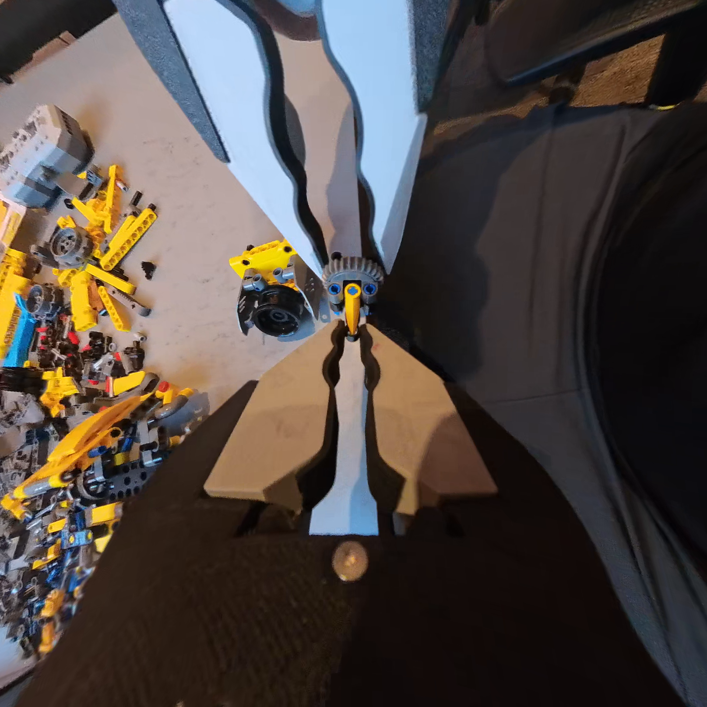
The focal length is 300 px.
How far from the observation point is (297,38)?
0.431ft

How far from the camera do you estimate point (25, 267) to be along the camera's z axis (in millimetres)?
341

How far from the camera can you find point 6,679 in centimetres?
25.7

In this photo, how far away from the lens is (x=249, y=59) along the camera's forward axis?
91 mm

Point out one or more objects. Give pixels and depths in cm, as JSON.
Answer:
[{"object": "grey gear", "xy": [352, 269], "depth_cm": 13.0}, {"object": "beige table", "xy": [199, 214], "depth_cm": 25.8}]

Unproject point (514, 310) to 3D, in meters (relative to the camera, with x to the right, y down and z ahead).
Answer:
(0.132, -0.036, 0.244)

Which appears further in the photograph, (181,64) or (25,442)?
(25,442)

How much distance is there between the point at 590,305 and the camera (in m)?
0.215

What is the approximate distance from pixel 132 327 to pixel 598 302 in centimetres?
37.7

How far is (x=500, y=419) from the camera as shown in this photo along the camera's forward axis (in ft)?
0.803

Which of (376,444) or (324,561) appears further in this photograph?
(376,444)

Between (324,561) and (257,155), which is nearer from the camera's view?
(324,561)

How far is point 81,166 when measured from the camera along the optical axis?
1.067 feet

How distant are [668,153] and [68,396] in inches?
20.72

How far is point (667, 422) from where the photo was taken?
16.2 centimetres

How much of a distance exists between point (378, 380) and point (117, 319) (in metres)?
0.283

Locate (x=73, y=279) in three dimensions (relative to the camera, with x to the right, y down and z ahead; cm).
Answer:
(-27.8, -7.4, 29.5)

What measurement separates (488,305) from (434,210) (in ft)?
0.343
